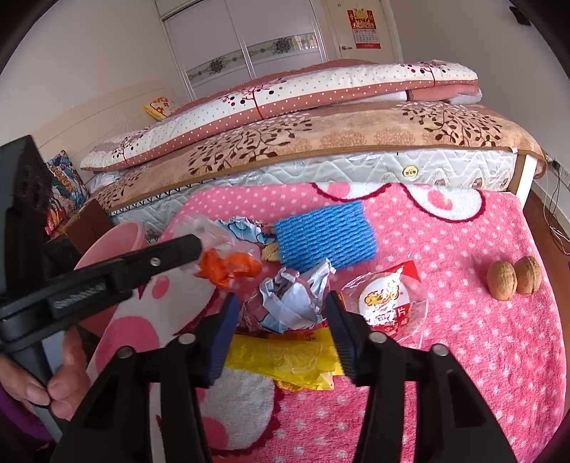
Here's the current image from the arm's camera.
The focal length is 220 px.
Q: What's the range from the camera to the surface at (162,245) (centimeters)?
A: 12.4 centimeters, roughly.
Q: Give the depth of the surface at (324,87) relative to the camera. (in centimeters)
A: Close to 54.8 centimeters.
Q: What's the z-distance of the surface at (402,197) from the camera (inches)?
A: Approximately 9.2 inches.
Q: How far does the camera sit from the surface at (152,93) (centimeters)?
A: Roughly 146.0 centimeters.
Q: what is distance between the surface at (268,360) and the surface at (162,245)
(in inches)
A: 3.8 inches or so.
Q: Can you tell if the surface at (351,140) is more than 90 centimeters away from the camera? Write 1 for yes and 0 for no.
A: 0
